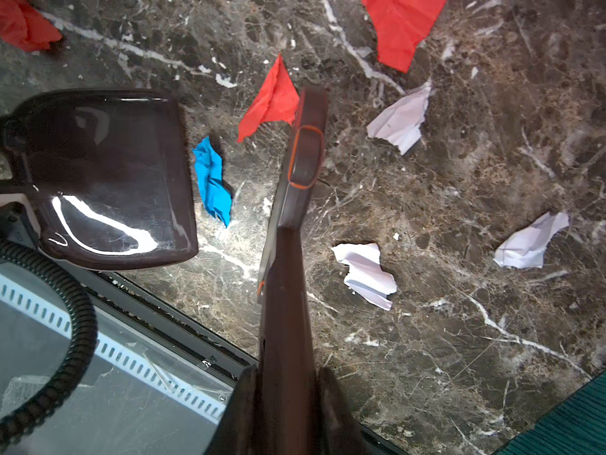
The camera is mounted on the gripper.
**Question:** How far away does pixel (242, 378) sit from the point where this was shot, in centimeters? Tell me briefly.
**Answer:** Along the camera's viewing axis, pixel (242, 378) is 8.2 cm out.

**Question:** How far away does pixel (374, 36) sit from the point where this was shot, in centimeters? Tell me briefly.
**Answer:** Along the camera's viewing axis, pixel (374, 36) is 24.2 cm out.

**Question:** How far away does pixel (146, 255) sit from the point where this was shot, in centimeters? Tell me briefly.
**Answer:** Along the camera's viewing axis, pixel (146, 255) is 28.4 cm out.

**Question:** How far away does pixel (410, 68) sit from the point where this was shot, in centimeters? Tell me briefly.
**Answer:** Along the camera's viewing axis, pixel (410, 68) is 25.0 cm out.

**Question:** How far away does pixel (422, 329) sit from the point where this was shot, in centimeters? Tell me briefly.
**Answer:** Along the camera's viewing axis, pixel (422, 329) is 32.4 cm out.

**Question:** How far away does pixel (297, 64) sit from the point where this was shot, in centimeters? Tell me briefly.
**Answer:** Along the camera's viewing axis, pixel (297, 64) is 24.6 cm out.

